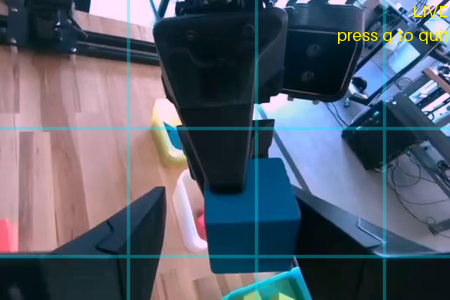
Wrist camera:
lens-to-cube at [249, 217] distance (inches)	4
